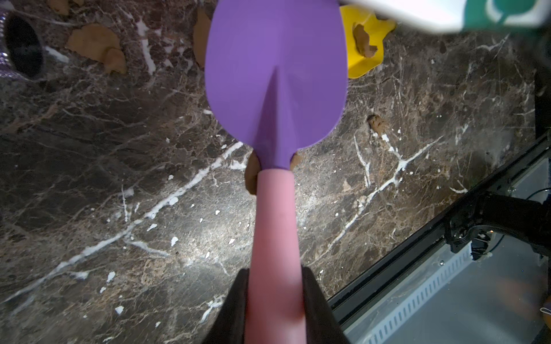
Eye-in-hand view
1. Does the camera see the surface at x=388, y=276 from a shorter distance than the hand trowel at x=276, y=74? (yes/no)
no
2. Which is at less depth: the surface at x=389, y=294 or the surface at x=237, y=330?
the surface at x=237, y=330
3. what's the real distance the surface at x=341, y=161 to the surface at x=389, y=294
0.222 metres
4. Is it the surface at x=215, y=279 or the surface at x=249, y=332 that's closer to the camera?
the surface at x=249, y=332
